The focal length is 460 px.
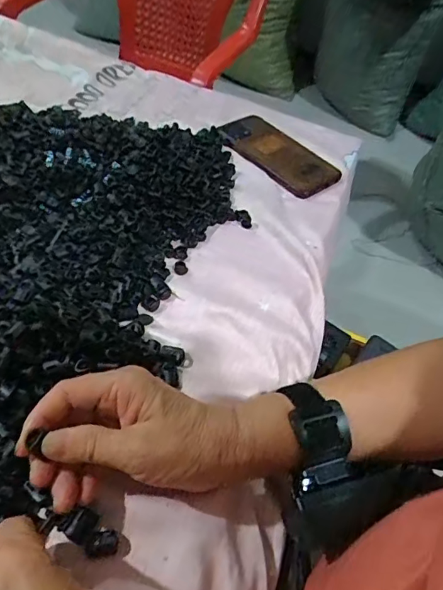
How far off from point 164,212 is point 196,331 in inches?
5.49

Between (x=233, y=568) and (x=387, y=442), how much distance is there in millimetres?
133

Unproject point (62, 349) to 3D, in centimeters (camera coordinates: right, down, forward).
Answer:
(-11.9, 4.1, 34.5)

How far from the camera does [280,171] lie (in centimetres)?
56.3

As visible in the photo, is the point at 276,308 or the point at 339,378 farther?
the point at 276,308

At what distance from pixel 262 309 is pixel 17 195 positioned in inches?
10.41

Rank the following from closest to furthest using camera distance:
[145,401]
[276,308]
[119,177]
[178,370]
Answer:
[145,401] < [178,370] < [276,308] < [119,177]

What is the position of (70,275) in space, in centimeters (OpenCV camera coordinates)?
(-13.2, -1.7, 40.1)

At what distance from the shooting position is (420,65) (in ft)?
4.888

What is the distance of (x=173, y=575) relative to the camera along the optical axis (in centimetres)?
28.6

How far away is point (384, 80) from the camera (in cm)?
153.2

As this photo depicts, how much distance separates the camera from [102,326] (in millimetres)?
369

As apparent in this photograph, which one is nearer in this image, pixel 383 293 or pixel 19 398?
pixel 19 398

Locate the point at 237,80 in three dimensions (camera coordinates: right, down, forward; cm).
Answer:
(6.6, -87.8, 188.3)

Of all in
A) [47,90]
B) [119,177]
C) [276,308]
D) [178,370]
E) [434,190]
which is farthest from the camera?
[434,190]

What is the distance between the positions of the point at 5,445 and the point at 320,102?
1.842 meters

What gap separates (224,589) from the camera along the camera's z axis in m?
0.295

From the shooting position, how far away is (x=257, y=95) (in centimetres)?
191.3

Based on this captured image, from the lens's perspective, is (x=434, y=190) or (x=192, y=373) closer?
(x=192, y=373)

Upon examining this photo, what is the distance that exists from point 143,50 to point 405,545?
3.626 feet

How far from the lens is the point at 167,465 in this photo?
266mm

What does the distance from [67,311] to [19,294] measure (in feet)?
0.124

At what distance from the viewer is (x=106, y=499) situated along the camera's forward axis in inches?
11.91
